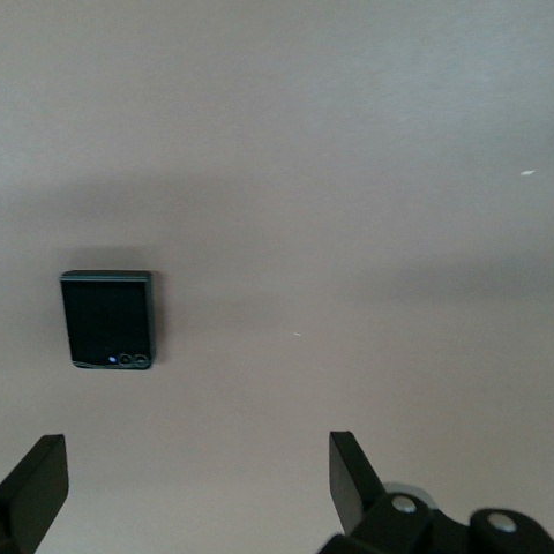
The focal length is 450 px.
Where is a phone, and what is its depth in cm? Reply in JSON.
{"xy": [109, 319], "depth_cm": 36.3}
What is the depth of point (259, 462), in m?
0.417
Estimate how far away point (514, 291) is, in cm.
34.9
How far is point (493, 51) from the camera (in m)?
0.300
